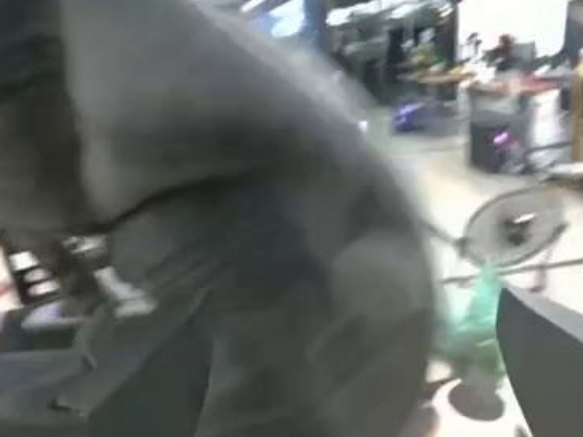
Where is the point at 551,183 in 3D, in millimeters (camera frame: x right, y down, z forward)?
(2370, -318, 4619)

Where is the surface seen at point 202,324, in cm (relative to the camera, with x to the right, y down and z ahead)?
(-1.6, 1.9, 9.5)

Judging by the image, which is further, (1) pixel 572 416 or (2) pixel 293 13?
(2) pixel 293 13

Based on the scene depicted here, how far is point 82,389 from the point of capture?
0.209ft

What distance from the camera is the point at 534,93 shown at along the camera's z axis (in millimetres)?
4752

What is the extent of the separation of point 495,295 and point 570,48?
4.874 metres

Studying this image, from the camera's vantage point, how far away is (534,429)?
0.299 feet

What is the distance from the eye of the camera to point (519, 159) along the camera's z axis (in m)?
4.841

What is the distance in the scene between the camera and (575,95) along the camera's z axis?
14.960ft

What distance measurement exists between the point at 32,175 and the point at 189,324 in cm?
9.7

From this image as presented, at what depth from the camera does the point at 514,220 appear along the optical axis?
2.786m

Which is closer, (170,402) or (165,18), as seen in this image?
(170,402)

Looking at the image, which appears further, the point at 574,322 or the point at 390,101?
the point at 390,101

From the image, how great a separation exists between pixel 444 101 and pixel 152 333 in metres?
5.654

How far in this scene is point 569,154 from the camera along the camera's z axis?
472.1cm

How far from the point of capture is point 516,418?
24.38 inches

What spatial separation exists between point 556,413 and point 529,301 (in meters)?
0.020
